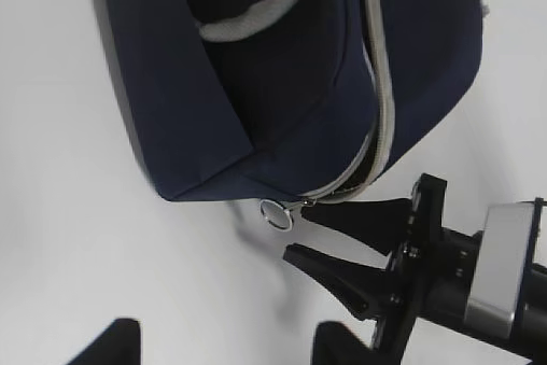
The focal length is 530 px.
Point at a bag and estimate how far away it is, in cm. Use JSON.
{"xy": [283, 101], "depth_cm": 27.6}
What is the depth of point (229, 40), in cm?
29.3
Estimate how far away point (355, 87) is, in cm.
25.5
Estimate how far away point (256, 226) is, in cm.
44.2
